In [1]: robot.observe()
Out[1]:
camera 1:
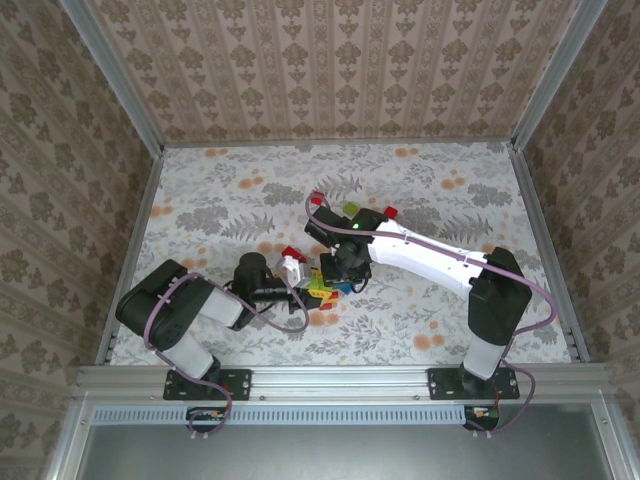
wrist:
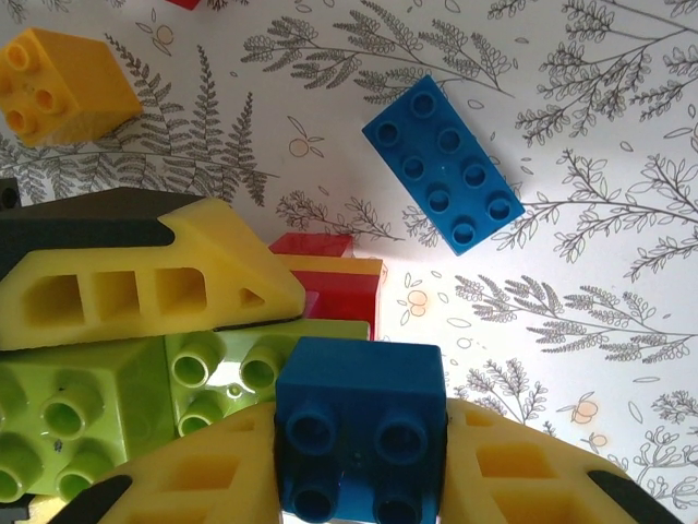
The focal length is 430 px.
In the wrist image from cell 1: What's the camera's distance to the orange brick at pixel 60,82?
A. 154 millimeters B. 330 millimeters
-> A.
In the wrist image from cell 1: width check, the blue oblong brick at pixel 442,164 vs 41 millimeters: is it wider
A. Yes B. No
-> B.
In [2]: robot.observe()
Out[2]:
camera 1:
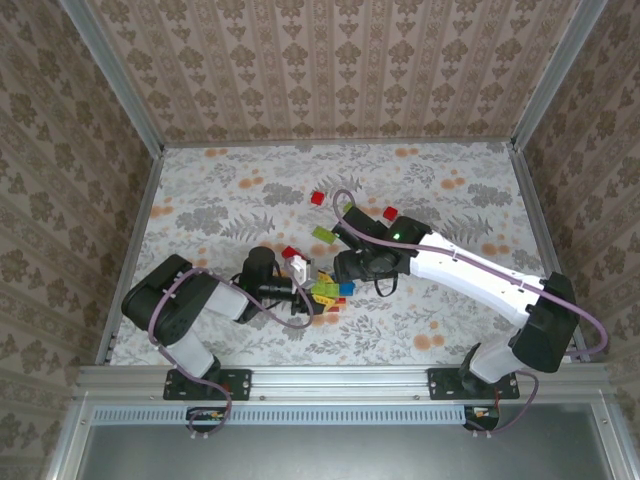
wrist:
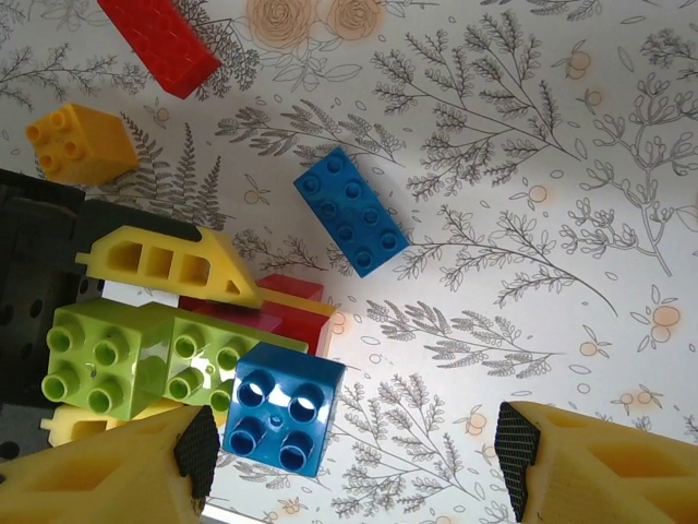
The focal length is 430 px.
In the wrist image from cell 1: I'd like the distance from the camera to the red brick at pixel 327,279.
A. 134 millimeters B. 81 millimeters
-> A.
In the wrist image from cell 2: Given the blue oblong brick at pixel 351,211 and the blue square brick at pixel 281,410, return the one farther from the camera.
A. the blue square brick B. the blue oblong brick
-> B.
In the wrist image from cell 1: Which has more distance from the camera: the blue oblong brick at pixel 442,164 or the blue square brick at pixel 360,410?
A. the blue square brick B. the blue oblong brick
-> B.
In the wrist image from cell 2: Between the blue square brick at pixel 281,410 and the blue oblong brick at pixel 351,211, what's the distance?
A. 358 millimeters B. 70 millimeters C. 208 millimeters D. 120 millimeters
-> D.
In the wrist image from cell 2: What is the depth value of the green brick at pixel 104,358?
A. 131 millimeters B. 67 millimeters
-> A.
